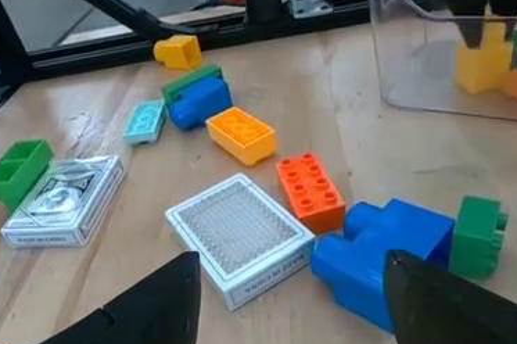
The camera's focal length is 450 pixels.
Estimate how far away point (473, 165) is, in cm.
31.9
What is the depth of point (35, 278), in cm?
31.7
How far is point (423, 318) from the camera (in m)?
0.084
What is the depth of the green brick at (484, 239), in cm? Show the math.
Real span ≈ 2.5 cm
Endpoints: (453, 232), (502, 243)
Span in pixels = √((502 - 453)² + (243 - 232)²) = 50 px
Depth = focal length · real span / span in pixels = 450 · 2.5 / 50 = 22.5 cm
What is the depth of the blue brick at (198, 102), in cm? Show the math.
Real span ≈ 6.4 cm
Endpoints: (172, 122), (226, 83)
Span in pixels = √((226 - 172)² + (122 - 83)²) = 67 px
Depth = focal length · real span / span in pixels = 450 · 6.4 / 67 = 43.0 cm
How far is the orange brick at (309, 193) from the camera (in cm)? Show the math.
Real span ≈ 3.3 cm
Endpoints: (289, 206), (331, 181)
Span in pixels = √((331 - 289)² + (206 - 181)²) = 49 px
Depth = focal length · real span / span in pixels = 450 · 3.3 / 49 = 30.3 cm
